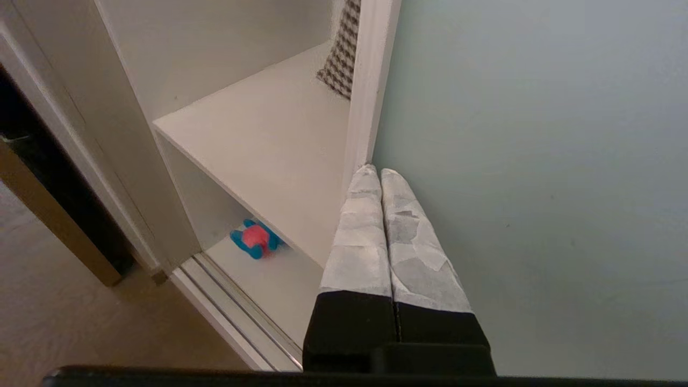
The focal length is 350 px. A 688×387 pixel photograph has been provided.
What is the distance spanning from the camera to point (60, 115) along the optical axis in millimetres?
547

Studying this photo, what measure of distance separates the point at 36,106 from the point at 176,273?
51.6 cm

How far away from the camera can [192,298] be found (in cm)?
87.7

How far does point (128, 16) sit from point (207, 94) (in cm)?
17.8

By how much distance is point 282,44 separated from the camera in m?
0.71

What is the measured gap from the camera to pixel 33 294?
0.93 m

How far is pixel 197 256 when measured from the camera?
3.000ft

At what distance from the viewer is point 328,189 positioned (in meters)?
0.55

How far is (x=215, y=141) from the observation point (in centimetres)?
60.1

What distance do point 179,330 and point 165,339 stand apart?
1.43 inches

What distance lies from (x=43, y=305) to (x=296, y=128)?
0.86 metres

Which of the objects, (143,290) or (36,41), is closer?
(36,41)

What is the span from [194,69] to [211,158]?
166 mm

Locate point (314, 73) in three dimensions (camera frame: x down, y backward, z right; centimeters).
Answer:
(-27.2, -77.5, -6.9)

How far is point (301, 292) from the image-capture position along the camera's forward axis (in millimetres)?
902

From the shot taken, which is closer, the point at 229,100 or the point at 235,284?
the point at 229,100

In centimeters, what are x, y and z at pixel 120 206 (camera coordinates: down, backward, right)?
(2.3, -65.4, -42.8)

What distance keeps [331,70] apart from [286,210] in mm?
351

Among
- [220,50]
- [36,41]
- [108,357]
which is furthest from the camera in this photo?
[108,357]

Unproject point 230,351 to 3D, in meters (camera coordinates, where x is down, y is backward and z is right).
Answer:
(0.392, -0.863, -0.287)

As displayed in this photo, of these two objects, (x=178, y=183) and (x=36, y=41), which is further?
(x=178, y=183)

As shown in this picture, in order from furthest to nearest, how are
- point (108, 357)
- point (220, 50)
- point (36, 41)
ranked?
1. point (108, 357)
2. point (220, 50)
3. point (36, 41)

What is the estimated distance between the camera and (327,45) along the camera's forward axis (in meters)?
0.82
